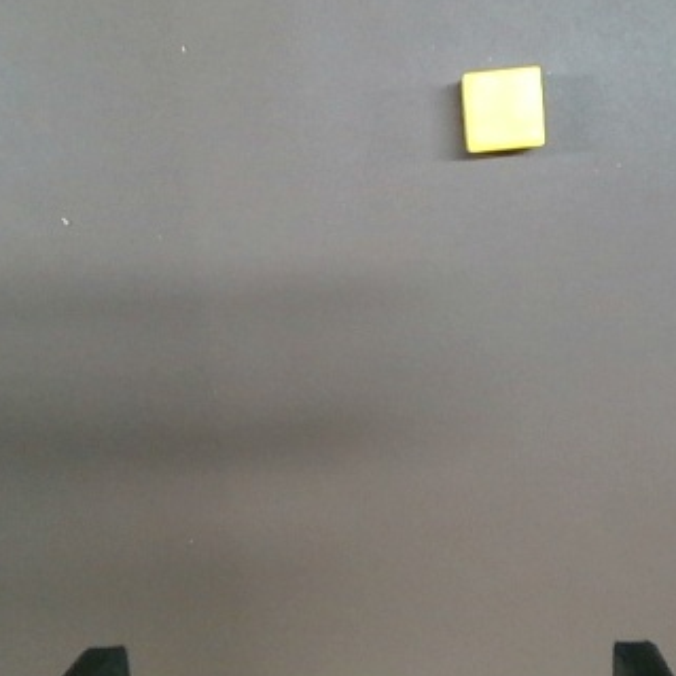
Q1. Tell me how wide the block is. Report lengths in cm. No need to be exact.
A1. 5 centimetres

